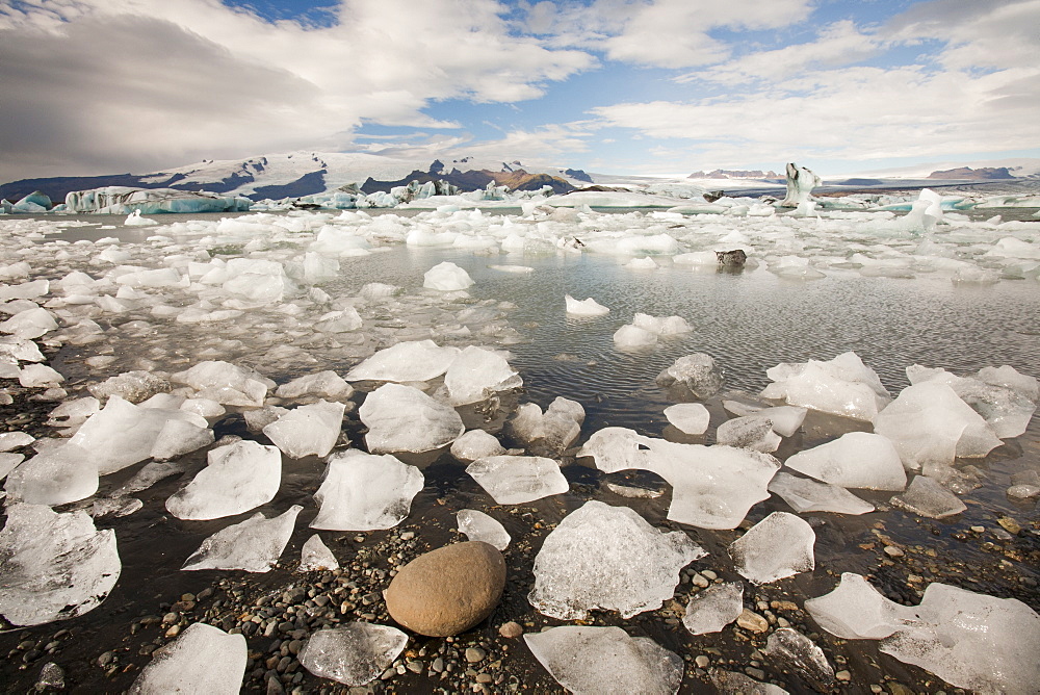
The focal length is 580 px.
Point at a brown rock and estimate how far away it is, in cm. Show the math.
Position in the image: (447, 589)
Opposite edges: (390, 614), (504, 564)
Apparent size = √((504 − 390)² + (614 − 564)²) = 124 px
Physical size ≈ 20.0 cm
Depth = focal length × physical size ÷ apparent size = 580 × 20.0 ÷ 124 = 93.5 cm
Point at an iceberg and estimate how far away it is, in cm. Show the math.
Position in the image: (607, 564)
Opposite edges: (535, 576), (701, 549)
Apparent size = √((701 − 535)² + (576 − 549)²) = 168 px
Physical size ≈ 29.9 cm
Depth = focal length × physical size ÷ apparent size = 580 × 29.9 ÷ 168 = 103.2 cm
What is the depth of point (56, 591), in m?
0.982
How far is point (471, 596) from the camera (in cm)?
92.8
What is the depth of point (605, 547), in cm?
104.5
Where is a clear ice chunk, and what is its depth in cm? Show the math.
Position in the image: (690, 473)
Opposite edges: (586, 442), (767, 496)
Apparent size = √((767 − 586)² + (496 − 442)²) = 189 px
Physical size ≈ 42.7 cm
Depth = focal length × physical size ÷ apparent size = 580 × 42.7 ÷ 189 = 131.0 cm
